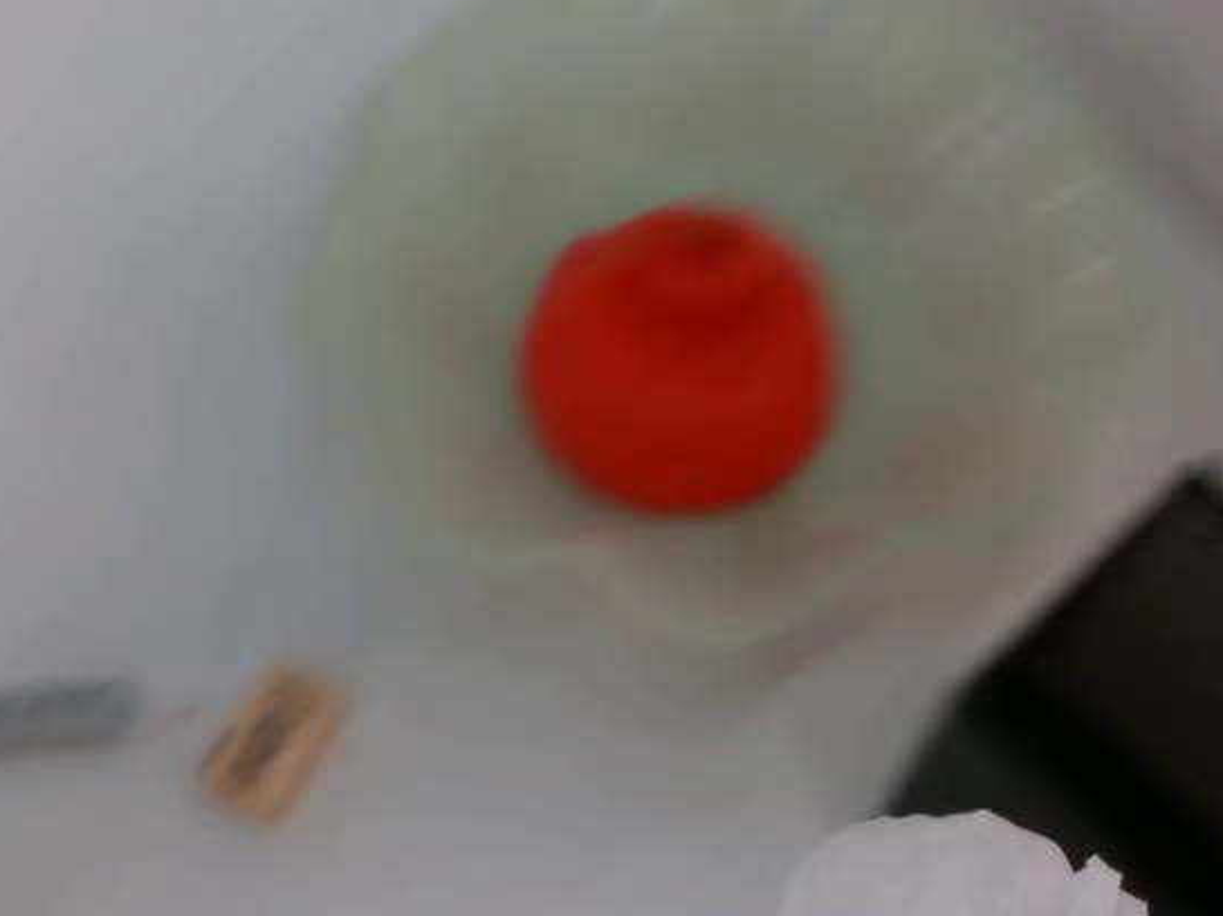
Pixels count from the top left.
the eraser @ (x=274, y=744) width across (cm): 2.6
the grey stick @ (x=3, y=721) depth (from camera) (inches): 13.3
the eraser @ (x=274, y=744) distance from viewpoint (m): 0.327
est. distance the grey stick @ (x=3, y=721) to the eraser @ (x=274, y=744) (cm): 7.0
